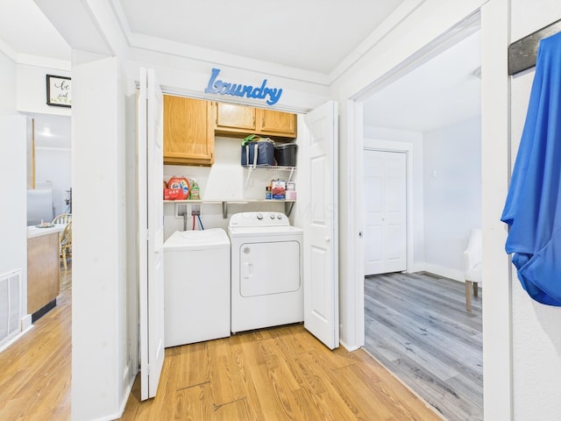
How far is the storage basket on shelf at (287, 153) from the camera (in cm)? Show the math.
Opposite edges: (286, 143), (286, 166)
Real span ≈ 25.5 cm
Apparent span = 166 - 143 = 23 px
Focal length ≈ 250 px
Distance from the camera = focal length · real span / apparent span = 250 · 25.5 / 23 = 277.2 cm
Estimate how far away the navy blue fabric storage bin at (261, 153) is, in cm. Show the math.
Opposite edges: (241, 153), (274, 153)
Real span ≈ 34.5 cm
Apparent span = 274 - 241 = 33 px
Distance from the camera = focal length · real span / apparent span = 250 · 34.5 / 33 = 261.4 cm
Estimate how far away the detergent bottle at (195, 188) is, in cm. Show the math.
Opposite edges: (193, 179), (193, 200)
Real span ≈ 22.1 cm
Apparent span = 200 - 179 = 21 px
Distance from the camera = focal length · real span / apparent span = 250 · 22.1 / 21 = 263.1 cm
